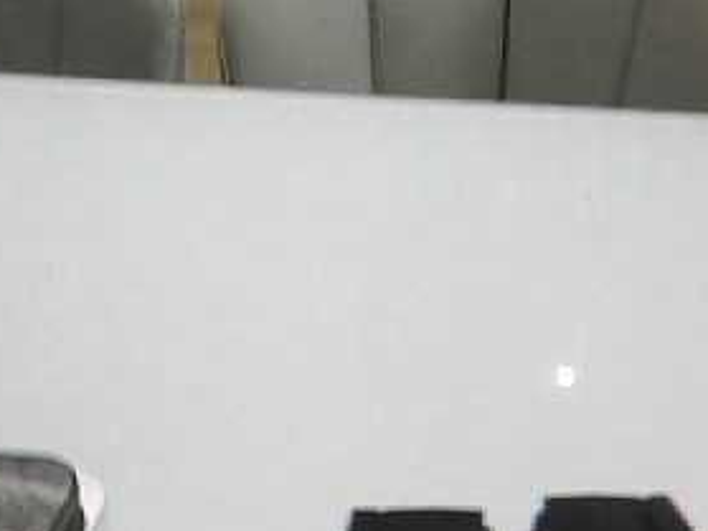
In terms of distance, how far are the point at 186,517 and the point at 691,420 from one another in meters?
0.232

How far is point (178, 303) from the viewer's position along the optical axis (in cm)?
66.6

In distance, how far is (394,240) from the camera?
2.357 ft

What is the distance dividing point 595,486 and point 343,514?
0.109 m

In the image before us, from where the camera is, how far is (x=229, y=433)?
1.878ft

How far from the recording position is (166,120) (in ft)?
2.833

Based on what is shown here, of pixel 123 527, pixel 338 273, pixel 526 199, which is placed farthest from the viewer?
pixel 526 199

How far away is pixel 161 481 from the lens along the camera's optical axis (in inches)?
21.54

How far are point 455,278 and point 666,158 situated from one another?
0.674 ft

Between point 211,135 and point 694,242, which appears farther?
point 211,135

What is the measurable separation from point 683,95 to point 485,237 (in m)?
0.406

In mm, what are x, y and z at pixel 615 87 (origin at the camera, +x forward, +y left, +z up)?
(1117, -237, 162)

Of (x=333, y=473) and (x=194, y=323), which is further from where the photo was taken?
(x=194, y=323)

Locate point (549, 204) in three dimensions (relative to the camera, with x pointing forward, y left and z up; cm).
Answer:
(75.1, -11.9, 3.7)

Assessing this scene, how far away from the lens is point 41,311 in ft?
2.172

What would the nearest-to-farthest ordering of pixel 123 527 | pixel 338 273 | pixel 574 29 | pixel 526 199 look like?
1. pixel 123 527
2. pixel 338 273
3. pixel 526 199
4. pixel 574 29

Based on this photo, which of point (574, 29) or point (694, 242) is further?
point (574, 29)

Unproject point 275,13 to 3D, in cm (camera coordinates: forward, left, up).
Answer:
(110.1, 6.8, 21.9)

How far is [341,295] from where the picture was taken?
26.27 inches

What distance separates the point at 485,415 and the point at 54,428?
194mm

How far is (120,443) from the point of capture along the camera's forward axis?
0.570 meters

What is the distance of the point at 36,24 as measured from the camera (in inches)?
46.95

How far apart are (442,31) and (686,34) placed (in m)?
0.233
